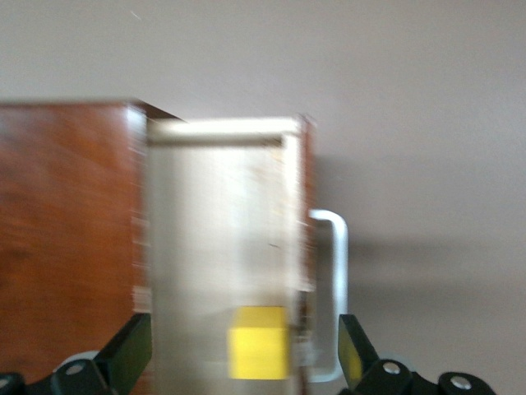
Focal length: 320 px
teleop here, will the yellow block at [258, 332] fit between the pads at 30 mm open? no
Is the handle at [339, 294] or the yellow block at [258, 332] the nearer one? yellow block
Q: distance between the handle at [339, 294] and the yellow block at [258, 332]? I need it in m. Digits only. 0.197
